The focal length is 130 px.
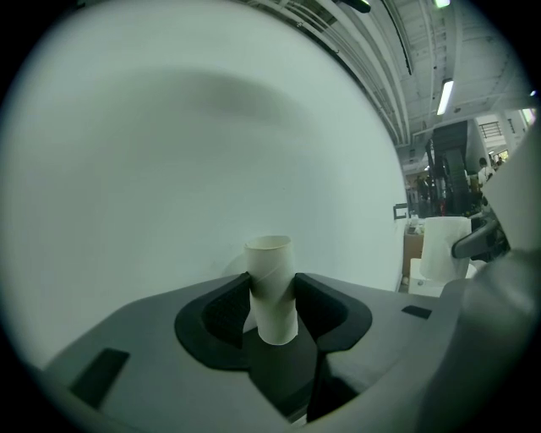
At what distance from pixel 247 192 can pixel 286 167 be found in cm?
7.1

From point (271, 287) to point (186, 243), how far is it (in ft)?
0.267

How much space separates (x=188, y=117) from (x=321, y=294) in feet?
0.631

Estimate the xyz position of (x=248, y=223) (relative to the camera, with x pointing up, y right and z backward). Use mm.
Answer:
(-9, -23, -134)

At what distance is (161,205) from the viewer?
8.9cm

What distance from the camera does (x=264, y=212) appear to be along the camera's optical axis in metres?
0.145

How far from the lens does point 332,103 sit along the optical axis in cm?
30.0

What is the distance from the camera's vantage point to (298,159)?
0.185 metres

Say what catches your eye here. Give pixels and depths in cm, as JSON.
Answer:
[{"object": "empty tube", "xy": [271, 283], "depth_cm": 9.0}]

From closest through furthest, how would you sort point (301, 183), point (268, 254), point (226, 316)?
point (226, 316) < point (268, 254) < point (301, 183)

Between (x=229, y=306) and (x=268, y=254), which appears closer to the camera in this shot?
(x=229, y=306)

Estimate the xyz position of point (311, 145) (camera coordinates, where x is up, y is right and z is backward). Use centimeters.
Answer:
(12.5, 7.3, -20.8)

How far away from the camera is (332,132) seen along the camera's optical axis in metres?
0.264

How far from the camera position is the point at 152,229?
0.275 ft

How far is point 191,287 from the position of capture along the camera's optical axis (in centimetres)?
9.6

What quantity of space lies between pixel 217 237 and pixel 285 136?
0.167 metres

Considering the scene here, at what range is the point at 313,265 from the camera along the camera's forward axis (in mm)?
188

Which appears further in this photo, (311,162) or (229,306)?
(311,162)
